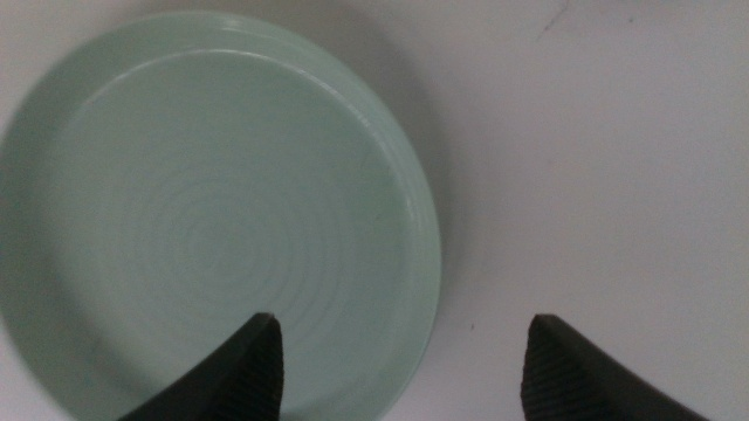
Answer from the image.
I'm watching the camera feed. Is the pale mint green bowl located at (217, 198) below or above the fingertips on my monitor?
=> above
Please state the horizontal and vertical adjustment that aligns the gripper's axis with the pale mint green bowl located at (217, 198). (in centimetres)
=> left 7.0 / up 0.2
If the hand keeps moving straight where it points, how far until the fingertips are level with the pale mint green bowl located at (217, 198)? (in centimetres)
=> 10.3
